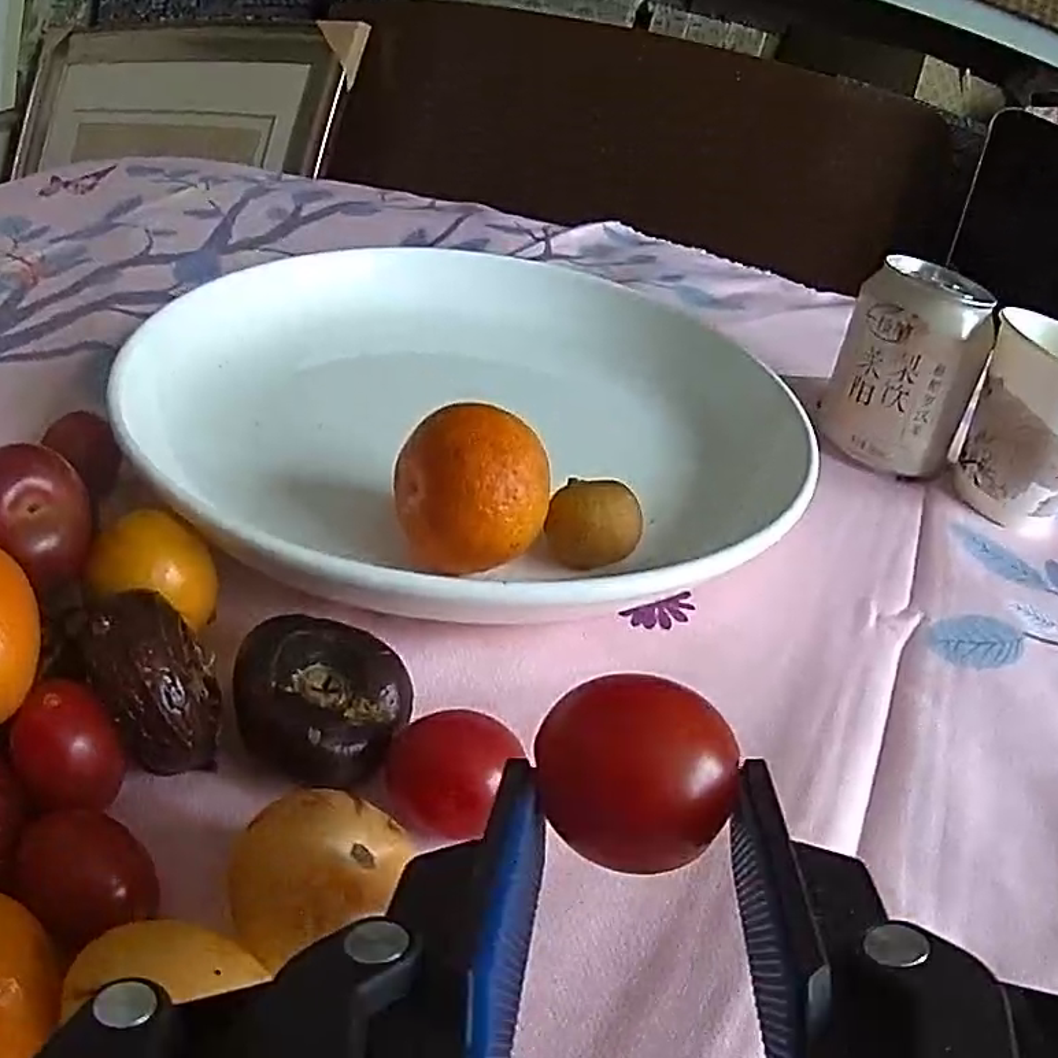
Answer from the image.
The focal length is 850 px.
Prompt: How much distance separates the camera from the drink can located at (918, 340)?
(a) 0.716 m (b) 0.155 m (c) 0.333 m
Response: (c) 0.333 m

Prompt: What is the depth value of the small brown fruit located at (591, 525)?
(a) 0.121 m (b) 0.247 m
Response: (b) 0.247 m

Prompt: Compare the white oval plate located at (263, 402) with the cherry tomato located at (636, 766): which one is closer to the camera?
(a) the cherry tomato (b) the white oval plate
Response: (a) the cherry tomato

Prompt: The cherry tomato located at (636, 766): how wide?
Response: 0.028 m

